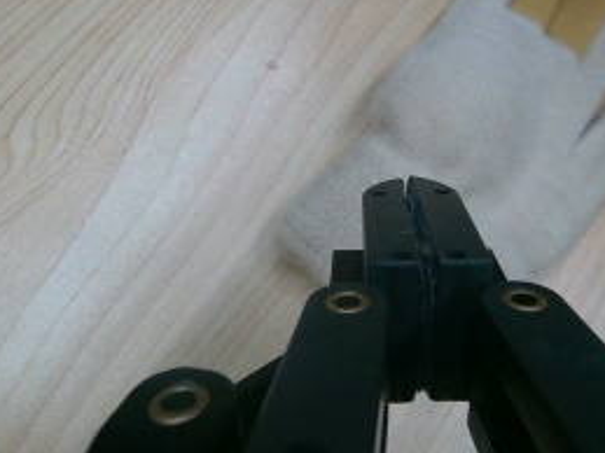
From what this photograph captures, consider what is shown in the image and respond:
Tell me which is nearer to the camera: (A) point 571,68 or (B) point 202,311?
(B) point 202,311

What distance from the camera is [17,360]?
0.16 metres

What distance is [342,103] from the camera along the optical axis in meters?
0.19

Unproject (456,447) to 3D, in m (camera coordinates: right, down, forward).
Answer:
(0.049, 0.070, 0.155)

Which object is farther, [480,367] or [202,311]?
[202,311]

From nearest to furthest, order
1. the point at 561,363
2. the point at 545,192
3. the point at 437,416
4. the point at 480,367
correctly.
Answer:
the point at 561,363 → the point at 480,367 → the point at 437,416 → the point at 545,192

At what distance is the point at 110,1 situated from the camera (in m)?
0.21

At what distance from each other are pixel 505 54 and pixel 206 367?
0.490 ft

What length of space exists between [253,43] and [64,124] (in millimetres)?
74

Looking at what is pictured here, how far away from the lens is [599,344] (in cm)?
6.1

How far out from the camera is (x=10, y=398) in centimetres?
15.9

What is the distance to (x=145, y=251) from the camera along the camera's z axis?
0.17 metres

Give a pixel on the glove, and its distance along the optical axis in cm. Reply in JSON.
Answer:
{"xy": [508, 101], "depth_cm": 17.2}

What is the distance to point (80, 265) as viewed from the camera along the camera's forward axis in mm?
172

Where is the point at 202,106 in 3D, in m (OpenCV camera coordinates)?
(-0.036, -0.044, 0.191)

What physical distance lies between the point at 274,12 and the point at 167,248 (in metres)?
0.10

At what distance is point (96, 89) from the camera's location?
19.3 centimetres
